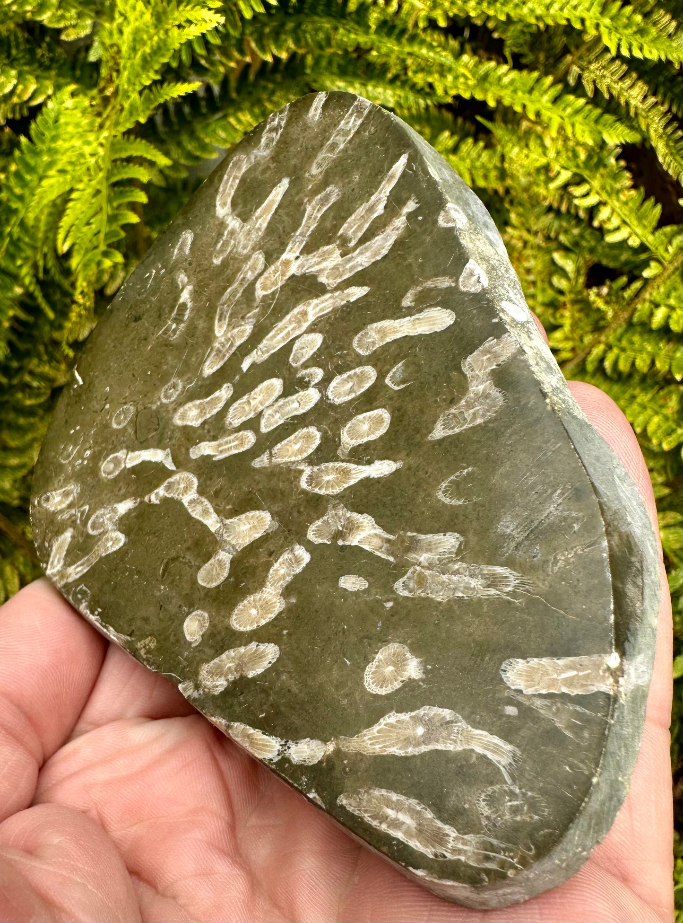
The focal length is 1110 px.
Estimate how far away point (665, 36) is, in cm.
20.1
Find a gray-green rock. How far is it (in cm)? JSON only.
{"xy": [364, 508], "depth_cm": 16.2}
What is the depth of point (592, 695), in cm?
14.3
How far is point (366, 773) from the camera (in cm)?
15.4
